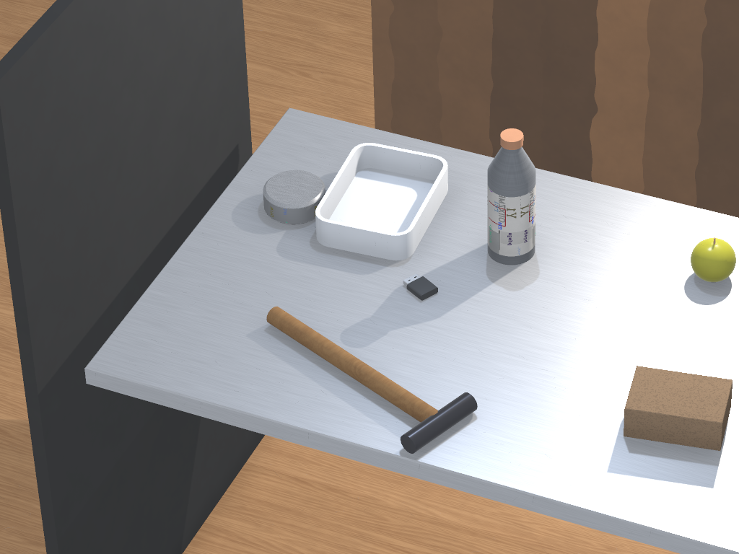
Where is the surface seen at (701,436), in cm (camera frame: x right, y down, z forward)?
(40.9, 19.7, 360.7)

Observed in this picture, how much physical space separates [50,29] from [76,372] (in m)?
0.535

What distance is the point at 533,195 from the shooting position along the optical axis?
385.6 cm

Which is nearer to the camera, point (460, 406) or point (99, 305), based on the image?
point (460, 406)

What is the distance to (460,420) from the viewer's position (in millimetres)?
3659

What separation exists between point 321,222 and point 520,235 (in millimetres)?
270

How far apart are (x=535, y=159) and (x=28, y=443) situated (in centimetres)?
92.0

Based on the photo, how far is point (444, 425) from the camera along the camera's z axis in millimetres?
3637

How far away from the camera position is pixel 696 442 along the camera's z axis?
3.615 m

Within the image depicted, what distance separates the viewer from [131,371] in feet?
12.336

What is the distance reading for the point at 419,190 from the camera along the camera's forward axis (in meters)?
4.034

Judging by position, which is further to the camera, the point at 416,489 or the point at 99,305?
the point at 416,489

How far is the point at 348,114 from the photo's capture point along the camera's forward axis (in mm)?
5291

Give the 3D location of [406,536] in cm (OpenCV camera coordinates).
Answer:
(5.6, 39.4, 444.5)

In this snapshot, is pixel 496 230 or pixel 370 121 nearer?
pixel 496 230

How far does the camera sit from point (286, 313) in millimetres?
3805

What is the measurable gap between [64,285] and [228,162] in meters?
0.483
